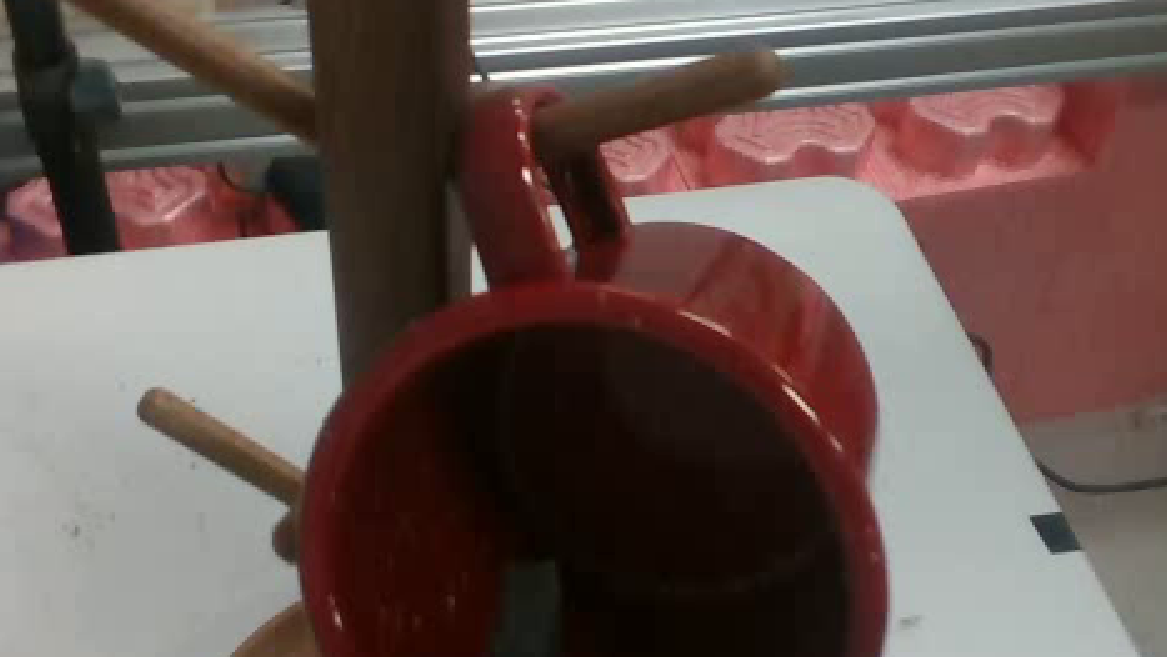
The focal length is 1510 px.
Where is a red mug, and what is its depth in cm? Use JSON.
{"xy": [643, 413], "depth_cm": 33.3}
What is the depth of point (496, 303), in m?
0.240
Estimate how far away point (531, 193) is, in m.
0.253
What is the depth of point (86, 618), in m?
0.515
